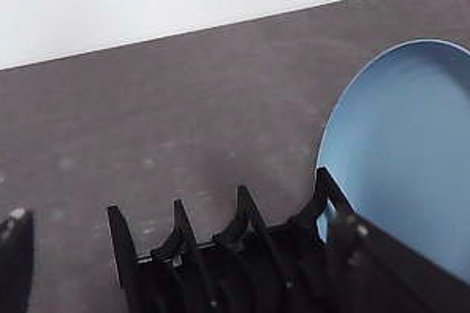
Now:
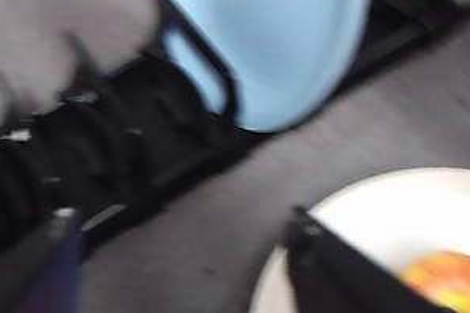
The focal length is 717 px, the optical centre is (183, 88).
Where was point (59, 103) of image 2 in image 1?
[212, 244]
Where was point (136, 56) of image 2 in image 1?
[288, 224]
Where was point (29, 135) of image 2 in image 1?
[181, 264]
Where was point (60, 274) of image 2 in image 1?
on the gripper
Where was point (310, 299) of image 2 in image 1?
on the gripper
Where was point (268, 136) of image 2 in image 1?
out of view
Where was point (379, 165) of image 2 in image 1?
out of view
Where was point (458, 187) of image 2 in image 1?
out of view
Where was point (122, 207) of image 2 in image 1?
out of view
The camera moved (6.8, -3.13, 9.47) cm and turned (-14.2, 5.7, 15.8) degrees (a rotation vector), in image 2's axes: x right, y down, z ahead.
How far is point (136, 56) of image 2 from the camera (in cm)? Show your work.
Match in image 1: (288, 224)
Lens distortion: small
Corrected for the turn = (288, 224) rotated by (14.2, -5.7, -15.8) degrees = (224, 23)
Parallax in x = 224 - 136 = 88 px
Pixels from centre = 224 - 183 = 41 px
Depth = (focal length * move right - pixels from centre * move ahead) / parallax = (717 * 6.8 - 41 * 9.47) / 88 = (4875.6 - 388.27) / 88 = 4487.33 / 88 = 51.0 cm
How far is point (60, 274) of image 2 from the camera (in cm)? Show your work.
Match in image 1: it moves with the camera, so can't triangulate
Estimated depth ≈ 11.2 cm
